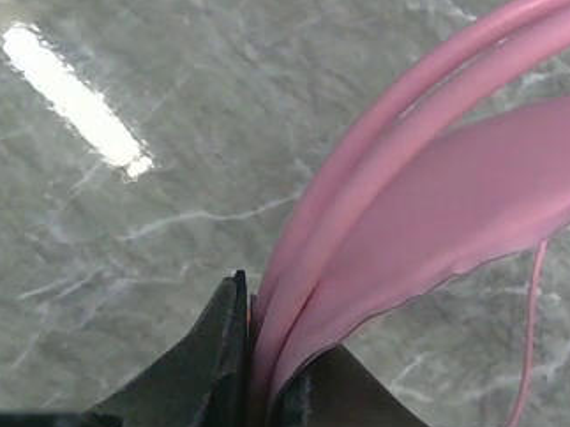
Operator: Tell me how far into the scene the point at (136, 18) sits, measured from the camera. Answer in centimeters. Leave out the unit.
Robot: 34.8
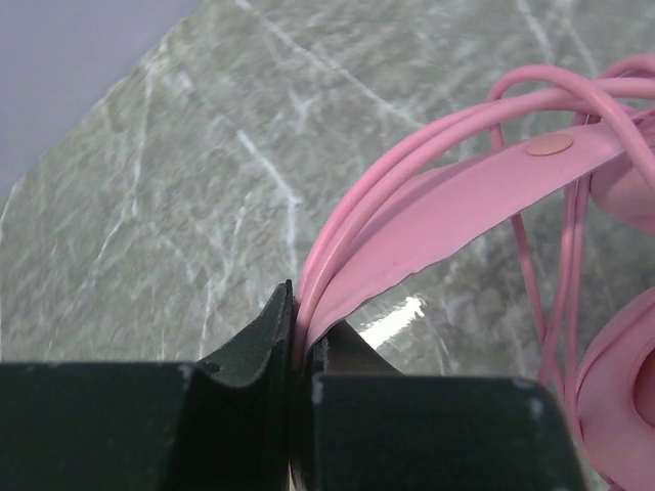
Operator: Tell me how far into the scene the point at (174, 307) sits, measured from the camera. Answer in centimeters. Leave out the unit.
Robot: 38.3
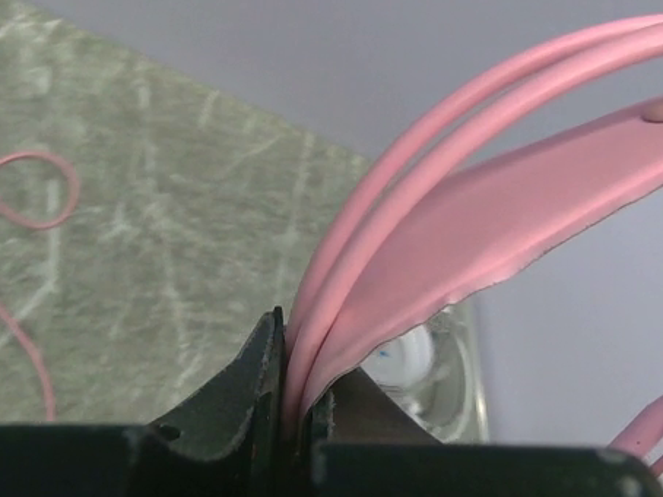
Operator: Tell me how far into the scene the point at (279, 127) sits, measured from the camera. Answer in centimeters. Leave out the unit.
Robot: 72.8
